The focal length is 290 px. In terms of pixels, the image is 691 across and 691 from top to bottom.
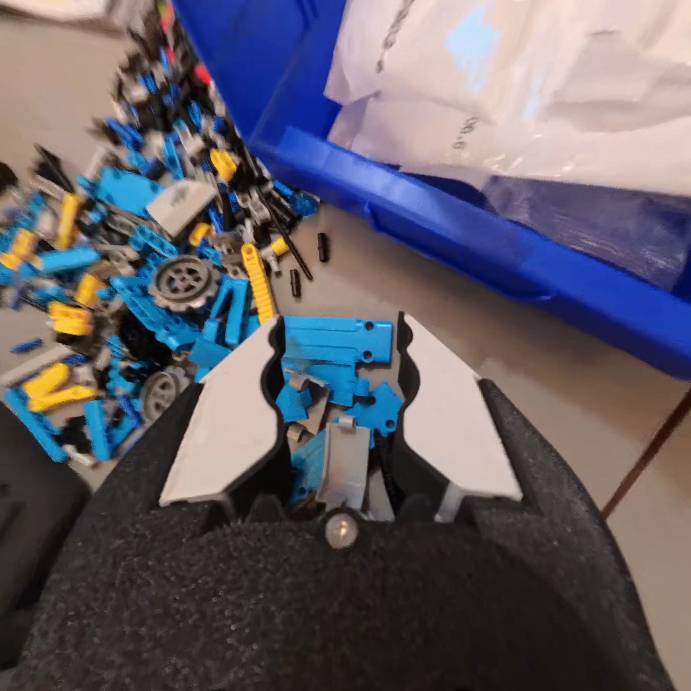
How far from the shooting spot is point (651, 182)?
3.35 inches

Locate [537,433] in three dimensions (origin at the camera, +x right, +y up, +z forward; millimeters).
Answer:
(49, -22, 74)

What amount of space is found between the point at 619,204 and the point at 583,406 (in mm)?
91

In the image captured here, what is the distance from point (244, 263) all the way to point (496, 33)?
0.138 m

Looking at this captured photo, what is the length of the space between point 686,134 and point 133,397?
0.273 metres

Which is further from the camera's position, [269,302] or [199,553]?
[269,302]

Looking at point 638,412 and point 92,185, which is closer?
point 638,412

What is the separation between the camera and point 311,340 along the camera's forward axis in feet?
0.536

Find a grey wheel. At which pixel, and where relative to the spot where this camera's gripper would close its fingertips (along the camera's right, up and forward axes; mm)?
(181,282), offset (-96, 22, 19)

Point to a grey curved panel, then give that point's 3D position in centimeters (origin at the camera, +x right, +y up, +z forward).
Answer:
(346, 460), at (0.0, -6.1, 15.5)

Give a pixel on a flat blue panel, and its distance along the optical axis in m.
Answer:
(336, 340), 0.161 m

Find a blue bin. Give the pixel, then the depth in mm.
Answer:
[448,224], 109 mm

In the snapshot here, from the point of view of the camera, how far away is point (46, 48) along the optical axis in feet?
0.718

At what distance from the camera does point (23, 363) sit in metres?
0.219

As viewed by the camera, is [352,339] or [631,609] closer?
[631,609]

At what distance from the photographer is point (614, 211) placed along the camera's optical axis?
0.117 metres

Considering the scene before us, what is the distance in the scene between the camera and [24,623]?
18.1 cm

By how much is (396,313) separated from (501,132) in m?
0.087

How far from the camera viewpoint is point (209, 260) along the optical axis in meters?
0.181

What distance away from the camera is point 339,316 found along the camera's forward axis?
169 millimetres

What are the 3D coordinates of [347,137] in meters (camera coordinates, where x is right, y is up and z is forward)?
(0.001, 0.110, 0.153)
